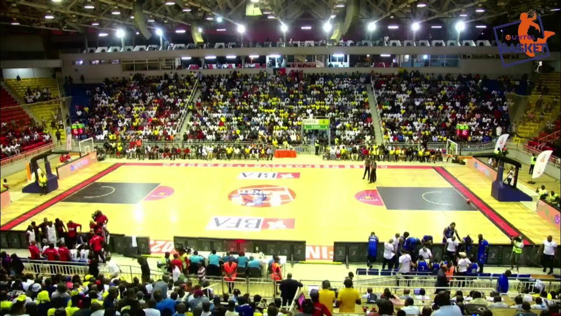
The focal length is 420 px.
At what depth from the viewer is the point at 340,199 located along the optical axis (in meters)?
22.1

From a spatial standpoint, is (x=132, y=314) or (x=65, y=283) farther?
(x=65, y=283)

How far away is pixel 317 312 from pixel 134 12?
61.5ft

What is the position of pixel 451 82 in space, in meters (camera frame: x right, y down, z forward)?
(16.03, -7.10, 39.16)

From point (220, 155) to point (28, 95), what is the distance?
2097 centimetres

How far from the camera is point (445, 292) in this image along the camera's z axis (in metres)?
7.58

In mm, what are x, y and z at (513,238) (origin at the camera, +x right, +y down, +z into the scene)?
(8054, 2776, 14391)

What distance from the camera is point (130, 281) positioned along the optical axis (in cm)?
1382

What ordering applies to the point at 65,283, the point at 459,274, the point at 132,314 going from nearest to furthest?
1. the point at 132,314
2. the point at 65,283
3. the point at 459,274

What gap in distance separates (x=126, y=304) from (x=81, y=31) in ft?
123

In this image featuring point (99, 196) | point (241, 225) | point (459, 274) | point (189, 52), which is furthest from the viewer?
point (189, 52)

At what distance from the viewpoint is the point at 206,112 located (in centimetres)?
3653

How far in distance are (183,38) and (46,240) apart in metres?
33.5

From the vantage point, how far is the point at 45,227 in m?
15.6

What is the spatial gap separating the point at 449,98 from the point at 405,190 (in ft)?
55.6

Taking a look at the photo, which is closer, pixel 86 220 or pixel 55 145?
pixel 86 220

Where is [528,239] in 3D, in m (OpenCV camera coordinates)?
(10.05, 3.31, 16.91)

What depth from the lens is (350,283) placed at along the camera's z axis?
353 inches

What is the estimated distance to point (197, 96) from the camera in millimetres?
39750

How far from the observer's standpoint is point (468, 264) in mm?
12820

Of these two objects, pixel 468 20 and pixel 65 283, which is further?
pixel 468 20

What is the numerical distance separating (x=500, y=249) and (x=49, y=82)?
4417cm

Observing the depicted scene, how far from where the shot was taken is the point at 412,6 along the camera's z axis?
92.4 ft
